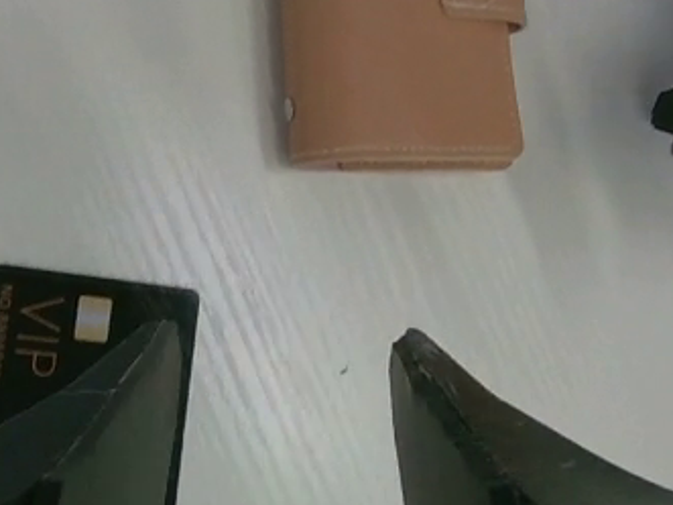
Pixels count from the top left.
What depth would a depth sensor at the camera report for the spot at (326, 51), in mm? 213 millimetres
Which sits in front relative to the camera, the spot at (669, 58) or the spot at (159, 163)? The spot at (159, 163)
Camera-wise, the spot at (279, 363) or the spot at (566, 88), which is closer? The spot at (279, 363)
What is the depth separation between the spot at (141, 379) and the spot at (582, 241), the farther of the two, in mm? 167 millimetres
How far is the spot at (141, 379) away from the spot at (159, 163), in mm? 102 millimetres
